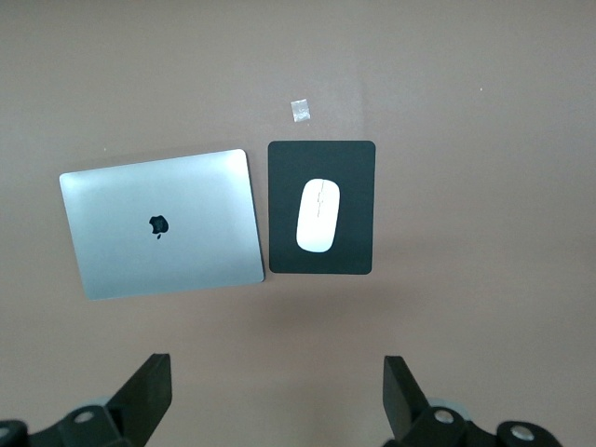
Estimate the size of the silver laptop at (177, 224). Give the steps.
True size ≈ 30.0 cm
Opposite edges: (72, 240), (254, 214)
Size in pixels = √((254 - 72)² + (240 - 214)²) = 184 px
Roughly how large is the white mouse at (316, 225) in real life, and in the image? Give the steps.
True size ≈ 11.5 cm
Opposite edges: (312, 252), (323, 179)
Size in pixels = √((323 - 312)² + (252 - 179)²) = 74 px
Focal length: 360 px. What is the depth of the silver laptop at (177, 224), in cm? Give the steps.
Depth = focal length · true size / size in pixels = 360 · 30.0 / 184 = 58.7 cm
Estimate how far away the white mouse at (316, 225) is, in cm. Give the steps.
Depth = focal length · true size / size in pixels = 360 · 11.5 / 74 = 55.9 cm
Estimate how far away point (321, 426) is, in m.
0.619
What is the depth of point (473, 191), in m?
0.544
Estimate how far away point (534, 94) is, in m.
0.518
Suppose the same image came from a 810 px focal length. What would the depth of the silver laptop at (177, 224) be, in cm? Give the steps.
Depth = focal length · true size / size in pixels = 810 · 30.0 / 184 = 132.1 cm
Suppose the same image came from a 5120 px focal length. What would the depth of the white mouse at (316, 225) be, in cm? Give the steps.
Depth = focal length · true size / size in pixels = 5120 · 11.5 / 74 = 795.7 cm
